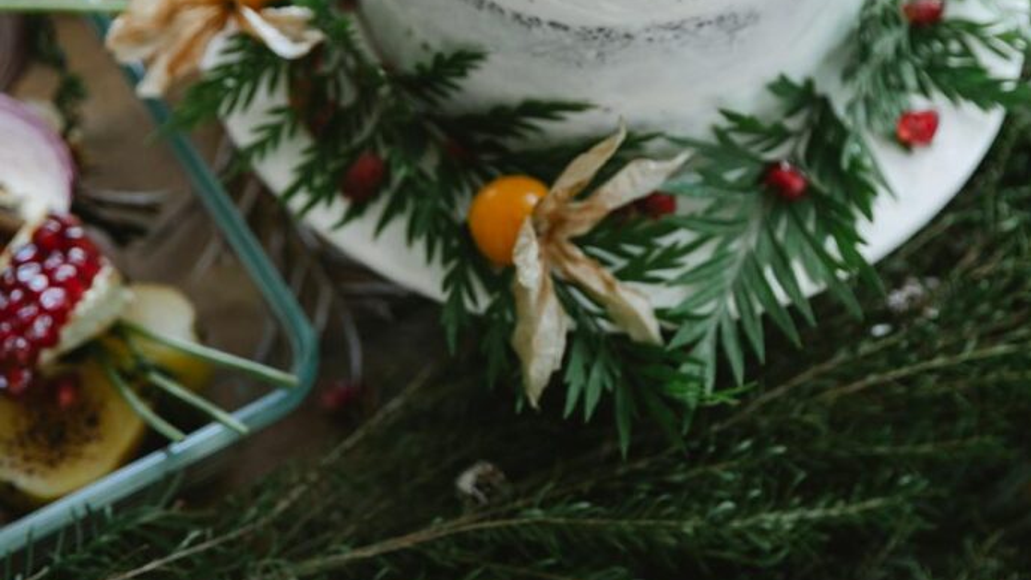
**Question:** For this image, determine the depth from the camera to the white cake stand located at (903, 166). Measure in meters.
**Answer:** 0.807 m

